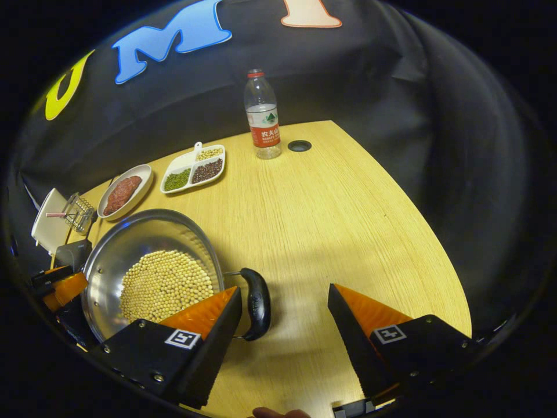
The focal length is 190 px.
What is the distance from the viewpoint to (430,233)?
8.25 inches

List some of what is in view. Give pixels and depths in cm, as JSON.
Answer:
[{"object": "pot", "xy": [138, 237], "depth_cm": 23.2}]

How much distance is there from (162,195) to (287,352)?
1.322 ft

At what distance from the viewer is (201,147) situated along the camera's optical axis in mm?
459

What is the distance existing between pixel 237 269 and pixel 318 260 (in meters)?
0.102

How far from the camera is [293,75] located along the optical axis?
1.149ft

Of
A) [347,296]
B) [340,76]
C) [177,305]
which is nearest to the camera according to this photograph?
[347,296]

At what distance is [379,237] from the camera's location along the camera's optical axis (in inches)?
8.72

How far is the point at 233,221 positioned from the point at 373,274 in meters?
0.214

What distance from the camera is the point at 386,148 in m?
0.500

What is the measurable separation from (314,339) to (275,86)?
1.823 feet

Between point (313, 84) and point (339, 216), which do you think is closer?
point (339, 216)

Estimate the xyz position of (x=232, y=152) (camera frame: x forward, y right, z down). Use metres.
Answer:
(0.432, -0.113, -0.159)

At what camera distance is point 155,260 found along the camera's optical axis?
23.2 centimetres

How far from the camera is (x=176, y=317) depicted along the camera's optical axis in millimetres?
84

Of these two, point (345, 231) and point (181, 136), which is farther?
point (181, 136)

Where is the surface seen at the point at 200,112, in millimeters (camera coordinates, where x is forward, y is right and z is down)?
(399, -205, -288)

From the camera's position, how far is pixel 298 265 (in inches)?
8.39
